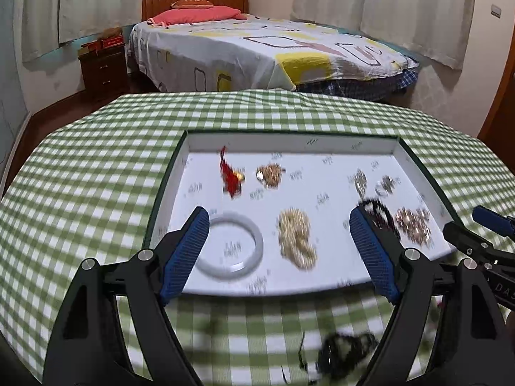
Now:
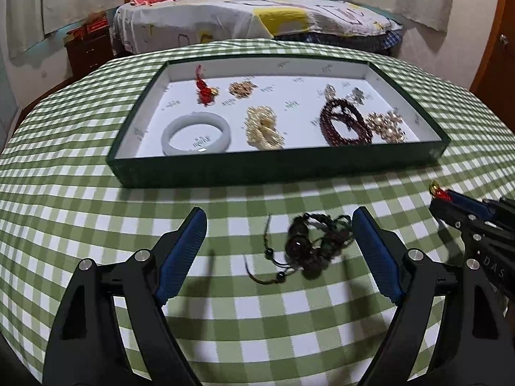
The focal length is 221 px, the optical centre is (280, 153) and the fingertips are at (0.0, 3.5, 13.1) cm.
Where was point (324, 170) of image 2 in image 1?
[354, 285]
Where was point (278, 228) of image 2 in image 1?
[311, 345]
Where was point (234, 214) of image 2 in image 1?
[271, 333]
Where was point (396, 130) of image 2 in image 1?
[422, 230]
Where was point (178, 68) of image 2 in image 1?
[198, 139]
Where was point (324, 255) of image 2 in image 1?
[350, 366]
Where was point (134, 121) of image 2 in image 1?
[158, 217]
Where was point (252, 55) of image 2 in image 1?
[279, 131]
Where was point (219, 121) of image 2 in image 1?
[250, 226]
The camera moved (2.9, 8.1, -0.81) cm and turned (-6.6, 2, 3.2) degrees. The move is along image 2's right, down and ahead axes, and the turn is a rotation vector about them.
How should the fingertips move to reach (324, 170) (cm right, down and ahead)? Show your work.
Match in image 1: (354, 285)
Lens distortion: too large to triangulate
Estimated depth ≈ 17.7 cm
Right of the camera = (x - centre x) * depth / focal length = (324 - 280) * 17.7 / 221 = 3.5 cm
Down from the camera = (y - centre y) * depth / focal length = (170 - 153) * 17.7 / 221 = 1.4 cm
From the fingertips = (right, down, depth) - fingertips = (3.5, 1.4, 17.7) - (0.0, 3.5, 13.1) = (3.5, -2.1, 4.6) cm
Between the fingers? no
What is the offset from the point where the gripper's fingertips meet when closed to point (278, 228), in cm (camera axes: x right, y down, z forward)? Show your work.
Match in image 1: (311, 345)
Lens distortion: too large to triangulate
Estimated depth ≈ 14.8 cm
Right of the camera ≈ -0.1 cm
Down from the camera ≈ 5.3 cm
From the fingertips = (right, down, depth) - fingertips = (-0.1, 5.3, 14.8) - (0.0, 3.5, 13.1) = (-0.1, 1.8, 1.7) cm
Between the fingers? no
